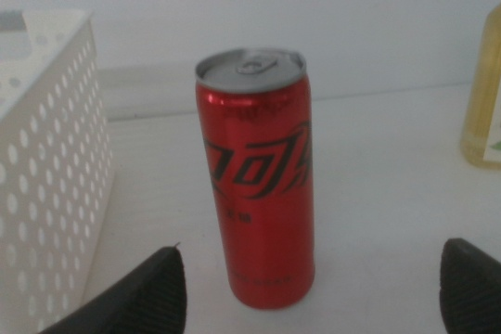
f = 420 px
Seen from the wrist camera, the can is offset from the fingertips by 23 millimeters to the left.
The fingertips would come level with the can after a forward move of 77 millimeters.
